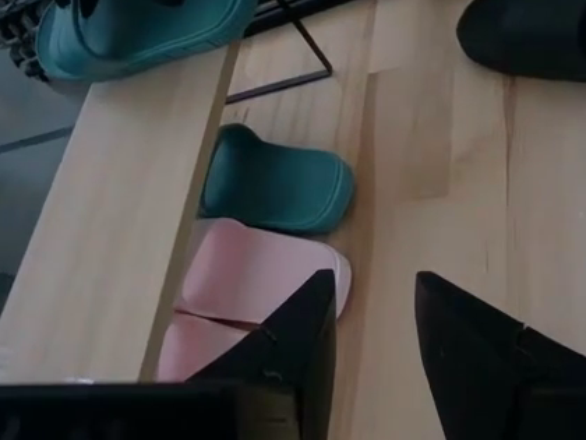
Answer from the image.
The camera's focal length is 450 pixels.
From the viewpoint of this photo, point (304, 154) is 44.2 cm away.
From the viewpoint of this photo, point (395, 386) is 33.5 cm away.
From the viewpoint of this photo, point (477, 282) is 32.7 cm away.
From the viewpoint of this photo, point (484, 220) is 34.2 cm away.
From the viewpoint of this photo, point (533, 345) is 6.5 cm away.
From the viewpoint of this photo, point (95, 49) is 39.6 cm away.
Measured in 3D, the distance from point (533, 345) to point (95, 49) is 42.1 cm.
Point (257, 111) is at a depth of 55.4 cm.
